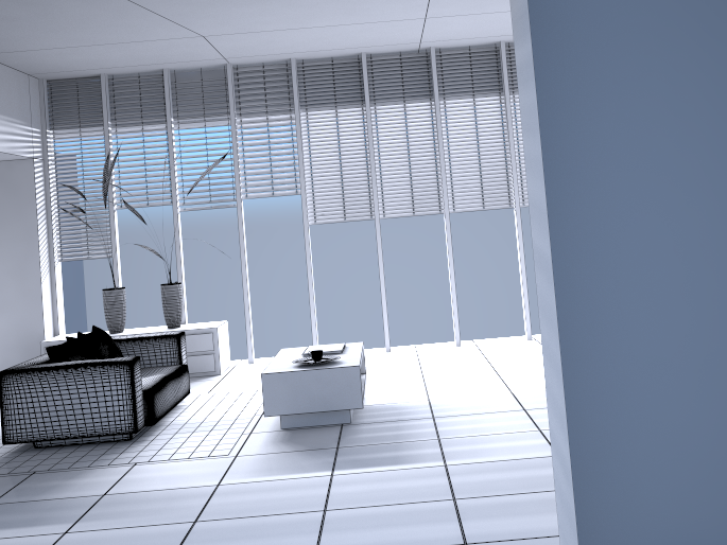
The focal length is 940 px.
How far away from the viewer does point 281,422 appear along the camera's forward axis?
6.36 m

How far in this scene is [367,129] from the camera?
371 inches

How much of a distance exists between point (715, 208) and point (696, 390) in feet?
2.11

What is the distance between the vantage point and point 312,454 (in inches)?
221

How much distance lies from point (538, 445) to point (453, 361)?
329 centimetres

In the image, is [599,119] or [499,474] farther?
[499,474]

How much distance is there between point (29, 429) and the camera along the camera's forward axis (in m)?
6.30

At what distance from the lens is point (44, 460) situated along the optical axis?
19.9ft

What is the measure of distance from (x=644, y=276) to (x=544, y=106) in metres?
0.69

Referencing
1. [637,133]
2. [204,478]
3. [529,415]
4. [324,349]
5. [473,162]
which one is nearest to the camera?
[637,133]

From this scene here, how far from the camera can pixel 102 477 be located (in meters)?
5.51

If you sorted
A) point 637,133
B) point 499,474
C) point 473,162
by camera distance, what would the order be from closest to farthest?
point 637,133 < point 499,474 < point 473,162

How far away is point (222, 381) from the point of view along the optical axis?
8.63 m

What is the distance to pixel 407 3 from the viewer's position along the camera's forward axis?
24.2 feet

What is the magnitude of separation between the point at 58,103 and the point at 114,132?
64 cm

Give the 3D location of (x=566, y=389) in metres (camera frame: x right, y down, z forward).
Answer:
(0.71, 0.41, 3.31)

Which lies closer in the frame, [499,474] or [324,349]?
[499,474]

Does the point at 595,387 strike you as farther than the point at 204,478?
No

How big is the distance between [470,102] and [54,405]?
17.0ft

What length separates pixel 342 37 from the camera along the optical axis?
28.1 feet

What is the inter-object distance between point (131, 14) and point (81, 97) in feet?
9.14

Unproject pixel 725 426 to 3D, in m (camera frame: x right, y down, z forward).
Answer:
(1.26, 0.53, 3.31)

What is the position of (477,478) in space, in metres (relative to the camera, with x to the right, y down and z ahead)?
(0.57, 1.02, 4.79)
